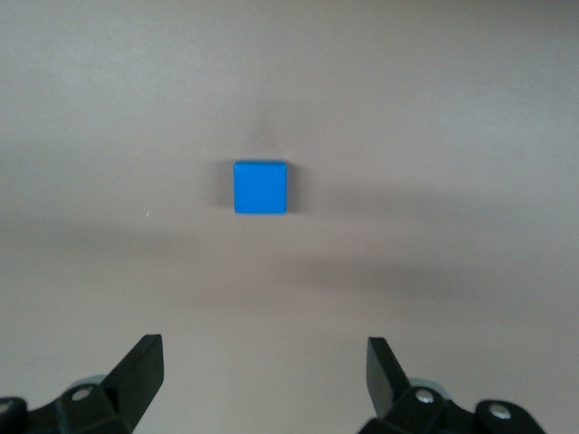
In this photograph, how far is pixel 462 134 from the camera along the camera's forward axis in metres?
0.374

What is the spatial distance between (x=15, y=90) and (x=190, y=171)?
0.190 m

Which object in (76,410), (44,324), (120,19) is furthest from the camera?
(44,324)

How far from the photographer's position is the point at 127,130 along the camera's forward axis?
14.37 inches

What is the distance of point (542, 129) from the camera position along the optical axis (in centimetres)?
37.4

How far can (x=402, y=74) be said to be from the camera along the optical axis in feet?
1.172

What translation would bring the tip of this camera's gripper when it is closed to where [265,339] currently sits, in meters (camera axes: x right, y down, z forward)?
(-0.022, 0.090, 0.267)

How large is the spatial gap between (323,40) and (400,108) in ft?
0.345

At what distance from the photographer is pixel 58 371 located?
436 millimetres

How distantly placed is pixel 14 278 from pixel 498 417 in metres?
0.490

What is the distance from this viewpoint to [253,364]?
439mm

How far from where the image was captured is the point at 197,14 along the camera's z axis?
33.9cm

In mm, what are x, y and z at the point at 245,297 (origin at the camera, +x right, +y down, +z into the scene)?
(-55, 93, 416)

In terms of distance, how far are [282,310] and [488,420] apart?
0.339 meters

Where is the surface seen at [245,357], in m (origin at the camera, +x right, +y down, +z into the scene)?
(-0.058, 0.174, 0.436)

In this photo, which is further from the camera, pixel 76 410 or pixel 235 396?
pixel 235 396

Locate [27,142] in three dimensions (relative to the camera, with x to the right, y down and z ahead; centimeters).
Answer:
(-27.9, -8.0, 36.6)

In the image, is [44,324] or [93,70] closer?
[93,70]

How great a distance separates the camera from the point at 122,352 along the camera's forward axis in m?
0.431

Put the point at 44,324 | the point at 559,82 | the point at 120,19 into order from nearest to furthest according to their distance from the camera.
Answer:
the point at 120,19, the point at 559,82, the point at 44,324

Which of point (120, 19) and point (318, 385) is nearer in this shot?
point (120, 19)

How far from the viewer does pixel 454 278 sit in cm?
41.6

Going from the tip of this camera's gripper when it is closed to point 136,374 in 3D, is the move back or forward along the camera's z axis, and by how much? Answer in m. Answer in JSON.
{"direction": "back", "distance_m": 0.041}

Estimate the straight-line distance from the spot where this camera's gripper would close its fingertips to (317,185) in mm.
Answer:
244

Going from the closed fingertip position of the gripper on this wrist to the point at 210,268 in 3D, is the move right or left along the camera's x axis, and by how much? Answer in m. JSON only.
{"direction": "left", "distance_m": 0.084}

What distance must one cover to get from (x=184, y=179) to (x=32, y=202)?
0.562ft

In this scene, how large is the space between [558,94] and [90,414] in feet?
1.539
